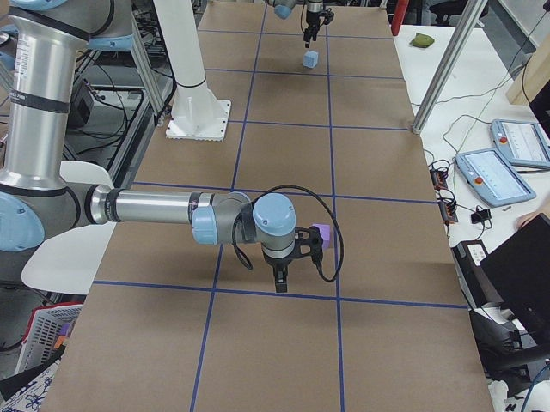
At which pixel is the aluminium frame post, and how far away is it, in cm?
(471, 15), 101.8 cm
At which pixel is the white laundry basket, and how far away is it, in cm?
(49, 326), 165.7 cm
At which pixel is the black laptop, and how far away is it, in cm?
(518, 269), 86.8 cm
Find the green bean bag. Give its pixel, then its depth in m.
(422, 40), 2.036 m
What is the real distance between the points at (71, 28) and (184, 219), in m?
0.403
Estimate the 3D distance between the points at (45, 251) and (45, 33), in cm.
133.2
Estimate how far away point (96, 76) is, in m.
3.069
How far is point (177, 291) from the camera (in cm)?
101.5
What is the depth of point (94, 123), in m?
2.510
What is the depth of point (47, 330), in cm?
165.0
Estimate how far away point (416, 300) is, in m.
1.000
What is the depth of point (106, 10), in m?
0.599
